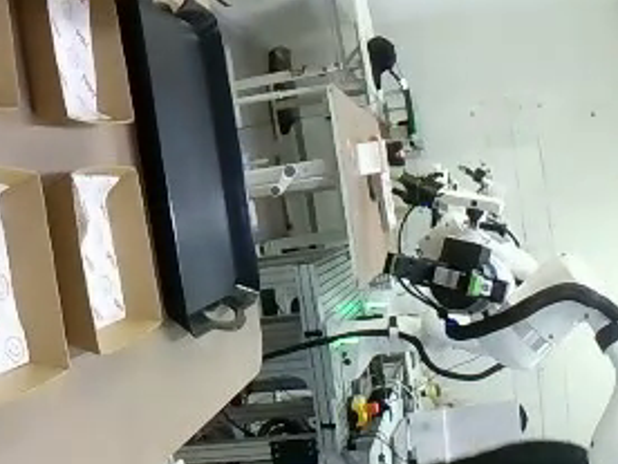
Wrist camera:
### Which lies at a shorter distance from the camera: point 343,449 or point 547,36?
point 343,449

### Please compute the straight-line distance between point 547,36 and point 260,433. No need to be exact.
roughly 3.0 m

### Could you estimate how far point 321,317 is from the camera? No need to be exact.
roughly 2.5 m

